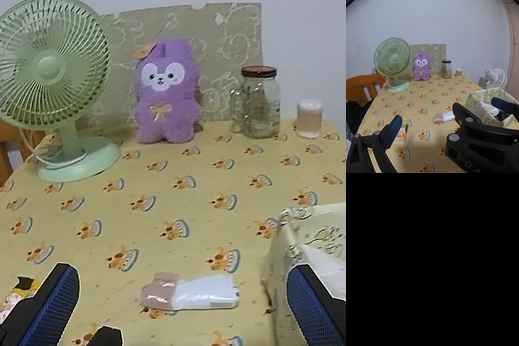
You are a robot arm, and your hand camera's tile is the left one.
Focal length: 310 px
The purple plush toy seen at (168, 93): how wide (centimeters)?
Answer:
around 12.5 cm
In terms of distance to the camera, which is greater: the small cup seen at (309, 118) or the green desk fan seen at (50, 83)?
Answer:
the small cup
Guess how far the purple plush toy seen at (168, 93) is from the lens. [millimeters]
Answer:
around 590 mm
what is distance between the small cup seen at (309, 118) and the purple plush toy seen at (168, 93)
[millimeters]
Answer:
around 294 mm
